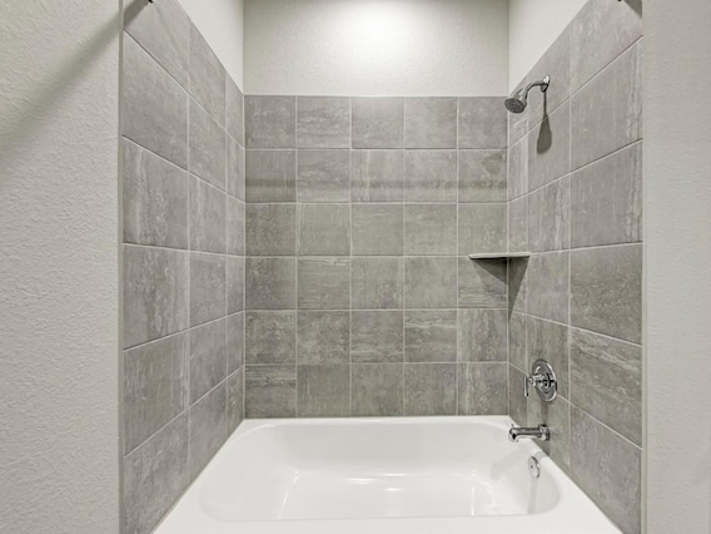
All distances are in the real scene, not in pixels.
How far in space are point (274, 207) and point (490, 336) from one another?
47.0 inches

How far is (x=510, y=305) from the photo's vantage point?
196 cm

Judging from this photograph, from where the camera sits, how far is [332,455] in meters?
1.96

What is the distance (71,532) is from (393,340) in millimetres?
1406

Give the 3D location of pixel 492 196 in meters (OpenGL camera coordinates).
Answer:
(0.66, 0.34, -2.00)

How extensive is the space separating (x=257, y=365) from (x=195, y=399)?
23.5 inches

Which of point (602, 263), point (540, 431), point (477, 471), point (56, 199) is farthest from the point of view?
point (477, 471)

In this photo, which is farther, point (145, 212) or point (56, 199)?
point (145, 212)

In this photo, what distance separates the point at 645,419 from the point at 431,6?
194cm

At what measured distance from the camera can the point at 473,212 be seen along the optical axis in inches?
78.6

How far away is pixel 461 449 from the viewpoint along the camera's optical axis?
1.93m

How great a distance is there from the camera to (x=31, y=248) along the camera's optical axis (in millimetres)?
701

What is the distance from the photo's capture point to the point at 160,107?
115 cm

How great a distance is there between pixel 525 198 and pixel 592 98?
603 millimetres

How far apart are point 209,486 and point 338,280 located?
0.98 meters

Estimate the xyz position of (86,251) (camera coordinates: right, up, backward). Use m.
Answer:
(-0.52, 0.03, -0.84)

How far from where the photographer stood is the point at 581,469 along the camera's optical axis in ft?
4.08

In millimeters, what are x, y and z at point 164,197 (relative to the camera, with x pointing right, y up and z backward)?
(-523, 191, -1176)

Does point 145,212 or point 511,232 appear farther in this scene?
point 511,232

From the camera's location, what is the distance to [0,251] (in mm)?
640

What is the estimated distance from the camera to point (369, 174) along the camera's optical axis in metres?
1.99

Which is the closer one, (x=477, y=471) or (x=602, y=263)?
(x=602, y=263)

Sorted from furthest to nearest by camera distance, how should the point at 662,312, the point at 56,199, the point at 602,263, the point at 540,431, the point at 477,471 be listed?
the point at 477,471 → the point at 540,431 → the point at 602,263 → the point at 662,312 → the point at 56,199
